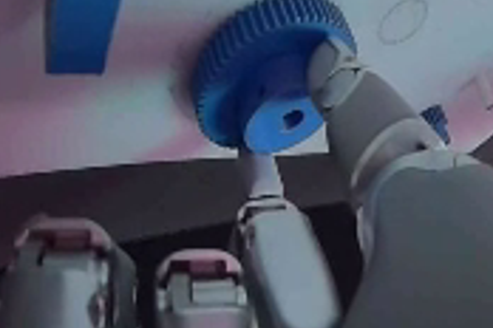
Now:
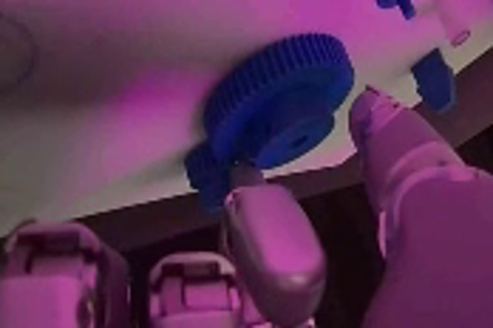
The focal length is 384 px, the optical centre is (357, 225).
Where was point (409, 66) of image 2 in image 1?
out of view
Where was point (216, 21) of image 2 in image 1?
[481, 28]
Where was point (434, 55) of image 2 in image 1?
out of view
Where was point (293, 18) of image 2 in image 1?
out of view
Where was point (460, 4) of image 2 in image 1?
out of view
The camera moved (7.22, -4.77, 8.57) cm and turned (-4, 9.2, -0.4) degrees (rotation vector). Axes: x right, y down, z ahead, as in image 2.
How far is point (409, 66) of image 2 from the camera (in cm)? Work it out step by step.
Match in image 1: out of view, so can't triangulate
Estimated depth ≈ 19.5 cm
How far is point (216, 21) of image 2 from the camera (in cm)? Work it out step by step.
Match in image 1: (481, 28)
Lens distortion: too large to triangulate
Estimated depth ≈ 9.3 cm
